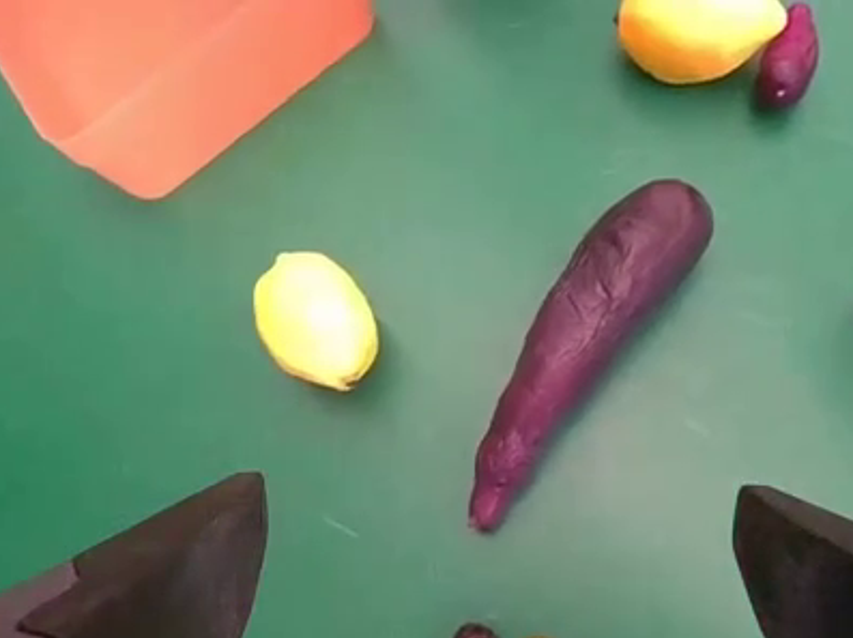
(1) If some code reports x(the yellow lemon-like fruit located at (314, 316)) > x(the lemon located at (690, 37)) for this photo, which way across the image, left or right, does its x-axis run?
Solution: left
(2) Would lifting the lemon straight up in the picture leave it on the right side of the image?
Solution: yes
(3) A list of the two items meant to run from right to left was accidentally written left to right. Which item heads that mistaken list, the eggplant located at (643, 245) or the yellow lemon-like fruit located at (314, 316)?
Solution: the yellow lemon-like fruit
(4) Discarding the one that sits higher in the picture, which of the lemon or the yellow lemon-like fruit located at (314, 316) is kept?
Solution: the yellow lemon-like fruit
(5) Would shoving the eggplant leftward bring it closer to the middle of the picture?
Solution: yes
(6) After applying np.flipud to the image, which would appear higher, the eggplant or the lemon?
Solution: the eggplant
